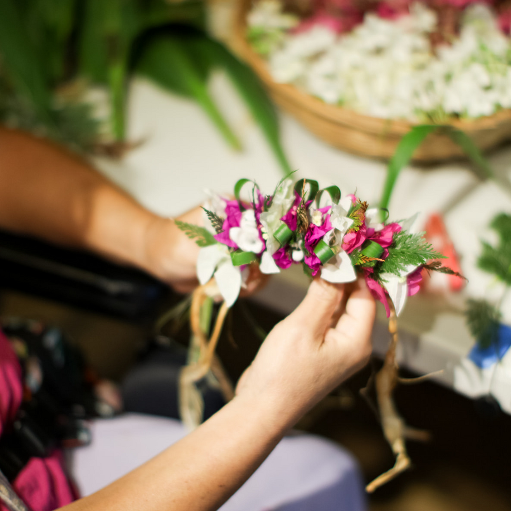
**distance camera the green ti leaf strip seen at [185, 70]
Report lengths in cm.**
71.9

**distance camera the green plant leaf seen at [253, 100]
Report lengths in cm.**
69.7

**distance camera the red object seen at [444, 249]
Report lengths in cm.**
57.5

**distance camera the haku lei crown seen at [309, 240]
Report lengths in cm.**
43.7

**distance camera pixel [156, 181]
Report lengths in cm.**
67.5

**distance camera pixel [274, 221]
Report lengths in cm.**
44.1

